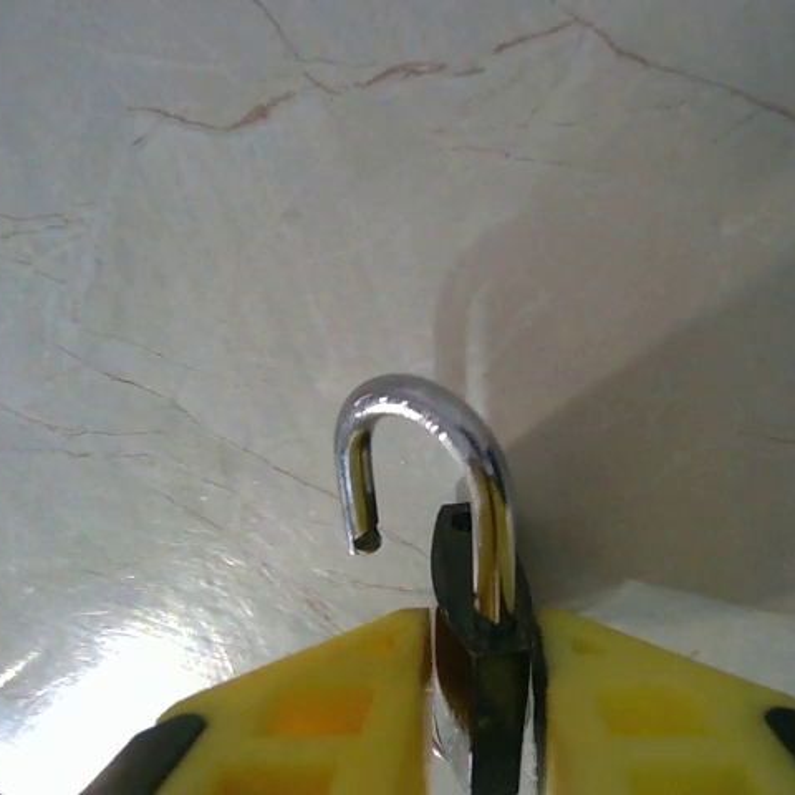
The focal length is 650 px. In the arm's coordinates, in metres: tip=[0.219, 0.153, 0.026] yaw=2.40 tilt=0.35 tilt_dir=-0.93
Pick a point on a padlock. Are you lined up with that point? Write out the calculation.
Padlock: at (481, 655)
Spot straight below the gripper: (481, 645)
Gap right in the picture ≈ 0.005 m
Gap up in the picture ≈ 0.011 m
Picture right, in the arm's axes = (cos(yaw), sin(yaw)) = (cos(2.40), sin(2.40)) = (-0.737, 0.675)
Picture up, in the arm's axes = (-sin(yaw), cos(yaw)) = (-0.675, -0.737)
Move = gap right · picture right + gap up · picture up = 0.005 · (-0.737, 0.675) + 0.011 · (-0.675, -0.737) = (-0.011, -0.005) m
Target = tip + move = (0.219, 0.153) + (-0.011, -0.005) = (0.208, 0.148) m
Distance to move = √((-0.011)² + (-0.005)²) = 0.012 m
Lined up (within 0.02 m)? 0.012 < 0.02, so yes
